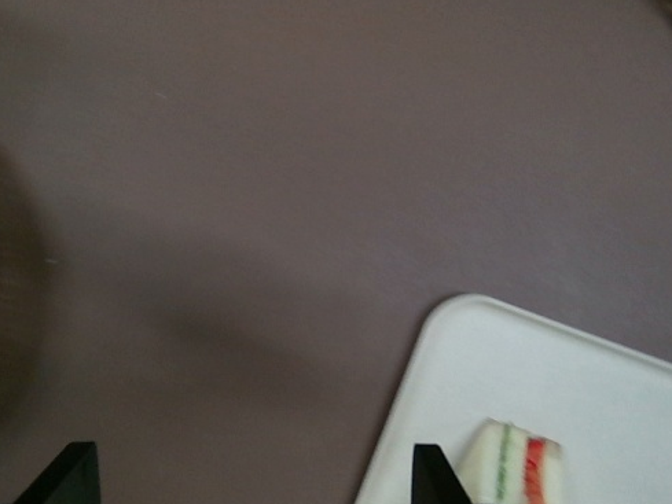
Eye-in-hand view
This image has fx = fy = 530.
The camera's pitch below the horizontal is 87°.
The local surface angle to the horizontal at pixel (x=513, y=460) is 24°.
